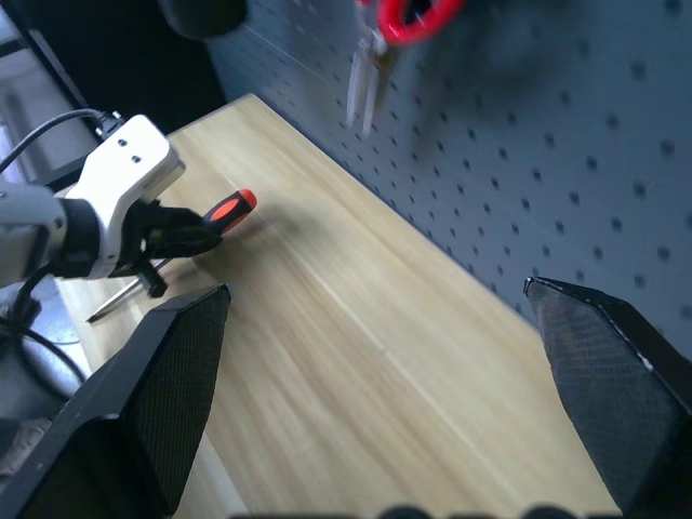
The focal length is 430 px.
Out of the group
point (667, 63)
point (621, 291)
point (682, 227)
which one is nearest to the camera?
point (667, 63)

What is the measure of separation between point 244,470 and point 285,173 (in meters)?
0.284

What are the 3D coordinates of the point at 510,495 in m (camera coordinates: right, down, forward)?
(0.104, 0.144, 0.258)

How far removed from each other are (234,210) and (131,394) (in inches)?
13.23

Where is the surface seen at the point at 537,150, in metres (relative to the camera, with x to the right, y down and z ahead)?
(0.108, -0.059, 0.231)

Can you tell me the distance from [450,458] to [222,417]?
0.526 feet

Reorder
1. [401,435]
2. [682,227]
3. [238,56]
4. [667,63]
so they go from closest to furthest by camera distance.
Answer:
1. [667,63]
2. [682,227]
3. [401,435]
4. [238,56]

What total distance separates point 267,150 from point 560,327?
1.396 feet

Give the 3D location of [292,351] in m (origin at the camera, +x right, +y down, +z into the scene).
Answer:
(-0.037, 0.071, 0.329)

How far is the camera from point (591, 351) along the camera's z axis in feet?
0.258

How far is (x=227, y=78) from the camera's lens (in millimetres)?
601

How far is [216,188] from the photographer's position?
17.58 inches

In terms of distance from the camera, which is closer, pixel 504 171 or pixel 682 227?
pixel 682 227

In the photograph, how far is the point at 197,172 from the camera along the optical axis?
0.466 m

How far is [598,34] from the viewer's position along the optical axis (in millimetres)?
173

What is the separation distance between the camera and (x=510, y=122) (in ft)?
0.771

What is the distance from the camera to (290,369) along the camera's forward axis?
0.321 metres

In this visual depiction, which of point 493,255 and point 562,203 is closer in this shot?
point 562,203

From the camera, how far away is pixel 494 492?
0.260 m

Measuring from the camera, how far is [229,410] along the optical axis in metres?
0.309

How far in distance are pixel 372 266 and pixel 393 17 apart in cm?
20.8

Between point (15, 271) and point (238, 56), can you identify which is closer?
point (15, 271)

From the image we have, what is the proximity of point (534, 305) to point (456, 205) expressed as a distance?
225mm
